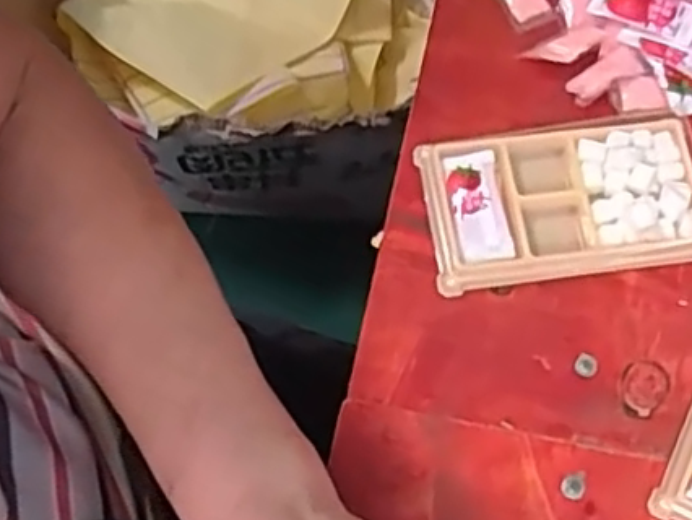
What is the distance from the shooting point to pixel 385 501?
393mm

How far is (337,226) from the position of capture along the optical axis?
1.186m

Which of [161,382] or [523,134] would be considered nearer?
[161,382]

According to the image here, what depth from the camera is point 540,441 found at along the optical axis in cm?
40.6

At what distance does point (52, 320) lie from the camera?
0.369 meters

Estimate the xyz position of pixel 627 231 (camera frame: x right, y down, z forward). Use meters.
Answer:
(0.134, -0.014, 0.434)

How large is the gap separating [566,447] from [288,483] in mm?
134

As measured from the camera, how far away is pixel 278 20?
1.218 meters

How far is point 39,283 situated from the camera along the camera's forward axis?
36.7cm

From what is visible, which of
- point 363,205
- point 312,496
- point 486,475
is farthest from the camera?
point 363,205

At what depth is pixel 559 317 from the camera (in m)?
0.434

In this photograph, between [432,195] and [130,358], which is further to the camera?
[432,195]

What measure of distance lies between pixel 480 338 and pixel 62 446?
0.193 metres

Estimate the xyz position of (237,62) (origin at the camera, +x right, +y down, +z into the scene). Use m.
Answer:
(-0.136, -0.251, 1.234)

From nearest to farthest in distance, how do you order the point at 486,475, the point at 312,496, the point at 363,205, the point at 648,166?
1. the point at 312,496
2. the point at 486,475
3. the point at 648,166
4. the point at 363,205

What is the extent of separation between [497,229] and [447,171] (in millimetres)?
40

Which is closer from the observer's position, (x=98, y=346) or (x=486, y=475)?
(x=98, y=346)

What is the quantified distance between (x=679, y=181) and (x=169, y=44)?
913 mm

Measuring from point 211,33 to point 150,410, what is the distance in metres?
0.950

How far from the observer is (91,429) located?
439 mm

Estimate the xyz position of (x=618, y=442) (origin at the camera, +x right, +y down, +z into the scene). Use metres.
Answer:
(0.123, 0.082, 0.405)

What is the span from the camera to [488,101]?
18.80 inches

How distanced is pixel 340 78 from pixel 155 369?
33.30 inches
